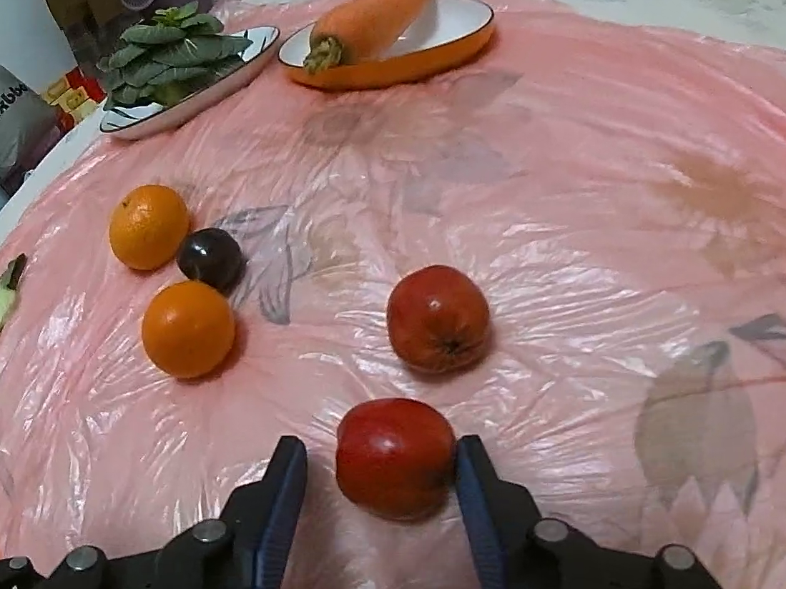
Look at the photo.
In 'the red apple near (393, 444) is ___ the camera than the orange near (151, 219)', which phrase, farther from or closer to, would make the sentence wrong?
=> farther from
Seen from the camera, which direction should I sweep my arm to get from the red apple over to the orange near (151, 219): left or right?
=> left
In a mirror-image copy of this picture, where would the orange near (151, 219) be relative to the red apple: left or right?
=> right
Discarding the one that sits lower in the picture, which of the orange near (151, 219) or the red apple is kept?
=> the orange
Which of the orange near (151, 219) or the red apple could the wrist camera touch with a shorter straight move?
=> the red apple
